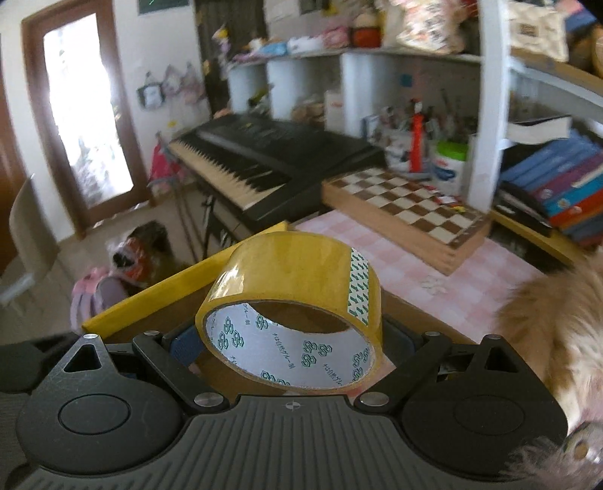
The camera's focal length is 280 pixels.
1. what is distance of the tape roll at pixel (x=298, y=302) to the camera
Give it in centimeters. Just the number.
9.5
2. Let me know the depth of the spot at pixel (x=175, y=130). Give it in centimeters. Just the number.
210.5
3. Report the depth value at the spot at pixel (x=148, y=140). Give it in centimeters. Just the number.
203.2
4. The spot at pixel (x=116, y=273) is how far from the tape roll at pixel (x=298, y=302), in centimeters? Just the number.
108.4
5. Guess how far the spot at pixel (x=116, y=273) is from the lens. Give it in centimeters. Just the number.
93.7
